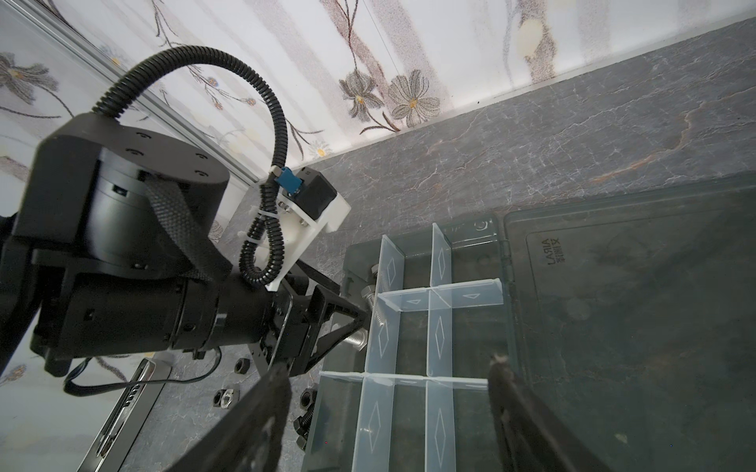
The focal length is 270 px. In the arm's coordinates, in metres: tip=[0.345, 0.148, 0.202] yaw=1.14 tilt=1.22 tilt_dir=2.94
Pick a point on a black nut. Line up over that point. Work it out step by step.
Black nut: at (242, 364)
Spot straight below the gripper: (506, 430)
Error right in the image ~ -0.374 m
Error up in the image ~ 0.092 m
Image right, in the arm's axes = (cos(yaw), sin(yaw)) = (cos(1.14), sin(1.14)) = (0.418, 0.909)
Image up, in the arm's axes = (-sin(yaw), cos(yaw)) = (-0.909, 0.418)
Move = error right * image right + error up * image up = -0.374 * (0.418, 0.909) + 0.092 * (-0.909, 0.418) = (-0.240, -0.302) m
New position = tip + move = (0.345, 0.148) + (-0.240, -0.302) = (0.105, -0.154) m
Length of the move = sqrt((-0.240)**2 + (-0.302)**2) = 0.386 m
Lined up to begin with (within 0.02 m)? 0.386 >= 0.02, so no
